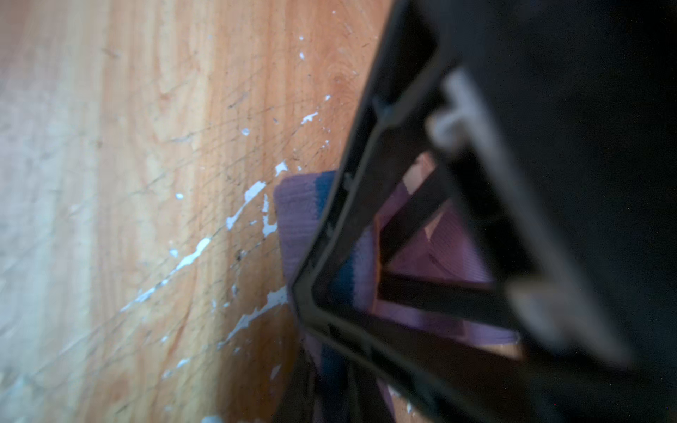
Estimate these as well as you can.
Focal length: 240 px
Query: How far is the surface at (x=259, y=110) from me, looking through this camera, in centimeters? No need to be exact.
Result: 11cm.
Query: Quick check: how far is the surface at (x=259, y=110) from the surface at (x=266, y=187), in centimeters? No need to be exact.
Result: 3cm.
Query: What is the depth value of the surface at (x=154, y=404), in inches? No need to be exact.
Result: 3in.
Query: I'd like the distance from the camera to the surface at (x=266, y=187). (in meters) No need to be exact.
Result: 0.10m.
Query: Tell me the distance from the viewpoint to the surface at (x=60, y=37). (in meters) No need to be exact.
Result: 0.07m.
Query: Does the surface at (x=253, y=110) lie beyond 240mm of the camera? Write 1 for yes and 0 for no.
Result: 0
